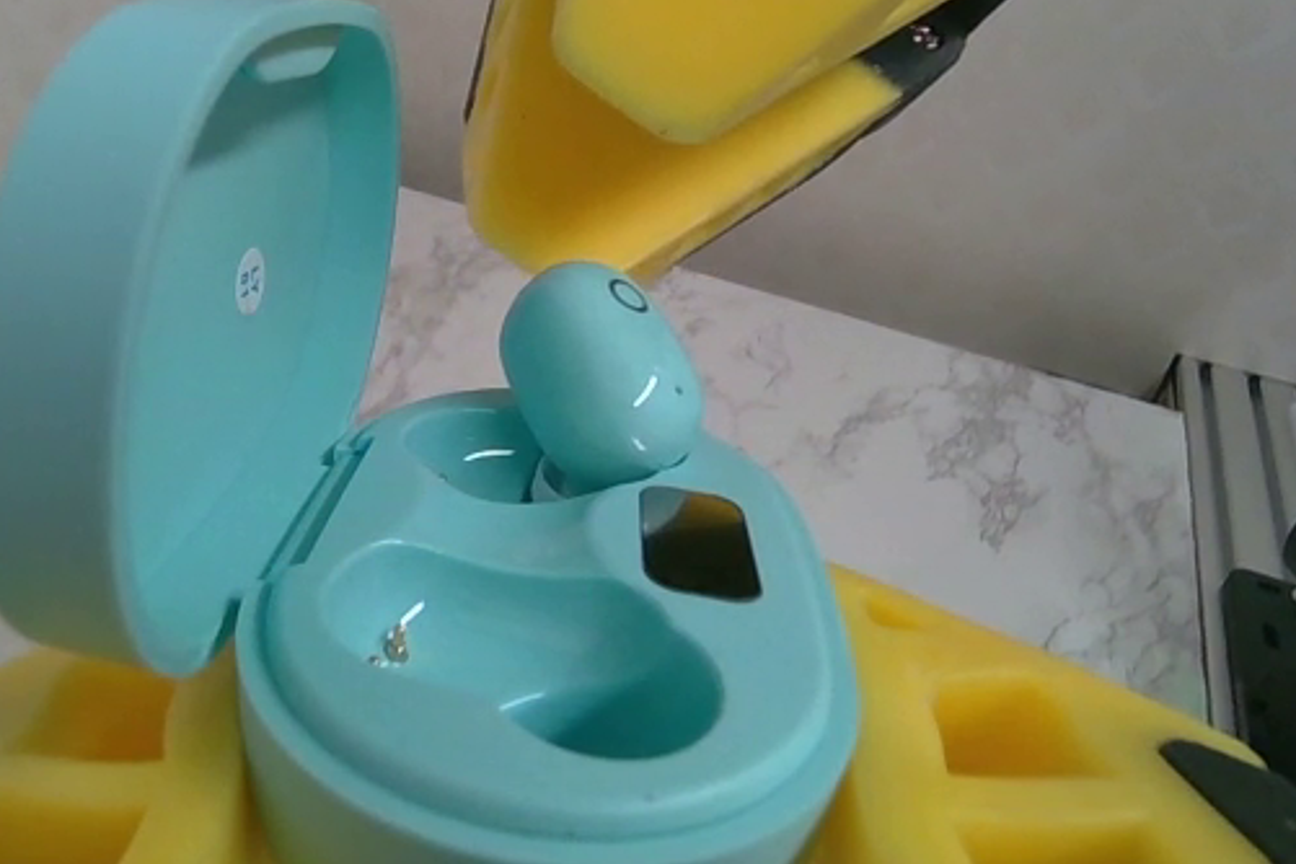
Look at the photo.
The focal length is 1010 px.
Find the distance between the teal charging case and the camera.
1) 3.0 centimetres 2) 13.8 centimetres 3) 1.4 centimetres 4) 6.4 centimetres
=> 4) 6.4 centimetres
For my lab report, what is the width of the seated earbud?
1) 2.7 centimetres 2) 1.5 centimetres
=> 2) 1.5 centimetres
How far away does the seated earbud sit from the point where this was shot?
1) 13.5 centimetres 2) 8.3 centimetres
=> 2) 8.3 centimetres
